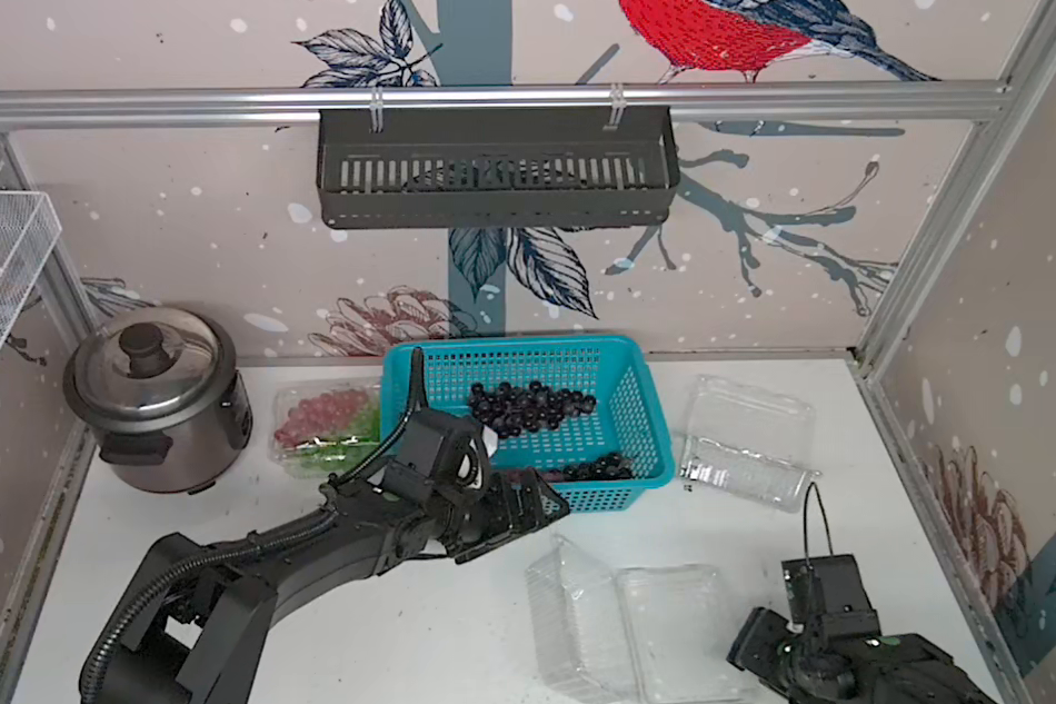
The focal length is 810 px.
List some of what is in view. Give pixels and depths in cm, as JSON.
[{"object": "clear clamshell container", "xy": [749, 444], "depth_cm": 113.4}, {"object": "dark purple grape bunch", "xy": [508, 410], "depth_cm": 112.9}]
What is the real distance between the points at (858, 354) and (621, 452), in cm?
46.6
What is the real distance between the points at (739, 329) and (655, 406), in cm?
29.4
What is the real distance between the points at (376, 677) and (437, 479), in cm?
28.4
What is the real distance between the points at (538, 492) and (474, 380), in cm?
34.6
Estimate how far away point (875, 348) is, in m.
1.232
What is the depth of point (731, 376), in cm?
121.8
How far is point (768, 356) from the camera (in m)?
1.271
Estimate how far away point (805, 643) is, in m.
0.748
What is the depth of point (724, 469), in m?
0.991
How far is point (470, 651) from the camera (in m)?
0.938
